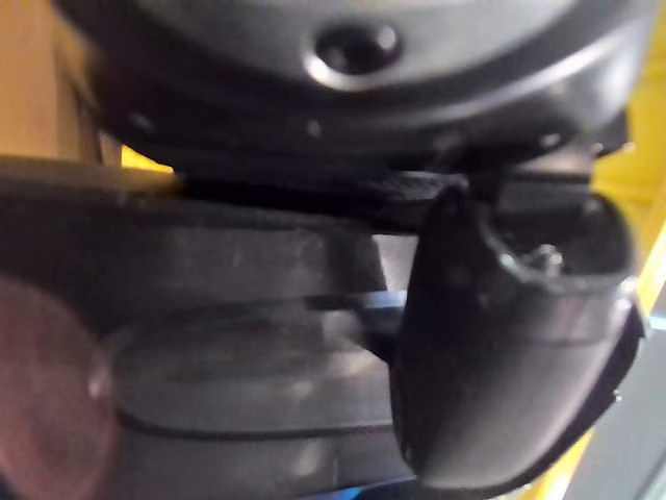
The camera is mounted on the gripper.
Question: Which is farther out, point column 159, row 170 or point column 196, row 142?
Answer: point column 159, row 170

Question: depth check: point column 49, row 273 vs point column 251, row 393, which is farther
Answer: point column 251, row 393

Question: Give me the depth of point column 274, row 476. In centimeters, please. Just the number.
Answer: 10.4

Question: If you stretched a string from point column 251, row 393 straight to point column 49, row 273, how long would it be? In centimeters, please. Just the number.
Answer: 5.8

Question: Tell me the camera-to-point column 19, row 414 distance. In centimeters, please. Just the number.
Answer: 8.0

